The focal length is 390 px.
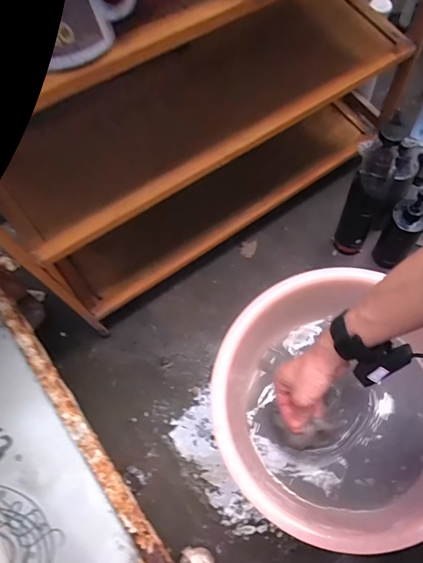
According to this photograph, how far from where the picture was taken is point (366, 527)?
1.470ft

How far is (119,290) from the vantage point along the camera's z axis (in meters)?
0.69

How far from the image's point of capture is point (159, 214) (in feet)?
2.57

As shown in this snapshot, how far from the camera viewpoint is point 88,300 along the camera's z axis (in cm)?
67.5

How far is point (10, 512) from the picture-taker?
47.0 centimetres

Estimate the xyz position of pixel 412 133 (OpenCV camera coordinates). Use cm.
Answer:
(43.9, -31.9, 84.4)

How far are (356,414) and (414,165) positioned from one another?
0.43 meters

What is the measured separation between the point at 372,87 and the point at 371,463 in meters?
0.68

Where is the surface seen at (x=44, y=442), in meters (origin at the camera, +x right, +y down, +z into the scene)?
(-0.205, 0.204, 0.505)

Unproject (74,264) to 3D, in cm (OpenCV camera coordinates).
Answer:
(-21.5, -2.0, 68.9)

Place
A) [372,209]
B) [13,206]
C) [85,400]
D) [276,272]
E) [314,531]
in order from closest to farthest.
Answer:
[314,531], [13,206], [372,209], [85,400], [276,272]

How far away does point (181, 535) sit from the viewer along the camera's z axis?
56.0cm

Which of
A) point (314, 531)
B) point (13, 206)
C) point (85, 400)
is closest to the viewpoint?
point (314, 531)

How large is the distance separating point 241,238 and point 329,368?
0.40 meters

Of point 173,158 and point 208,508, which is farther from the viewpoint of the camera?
point 173,158

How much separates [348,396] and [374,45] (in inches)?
21.92

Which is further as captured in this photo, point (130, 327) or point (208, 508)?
point (130, 327)

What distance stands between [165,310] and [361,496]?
17.77 inches

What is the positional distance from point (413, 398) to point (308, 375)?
24.5cm

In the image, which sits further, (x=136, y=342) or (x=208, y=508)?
(x=136, y=342)

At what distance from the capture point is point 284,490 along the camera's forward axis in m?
0.52

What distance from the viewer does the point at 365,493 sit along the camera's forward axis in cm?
51.6

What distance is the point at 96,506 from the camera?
0.47m
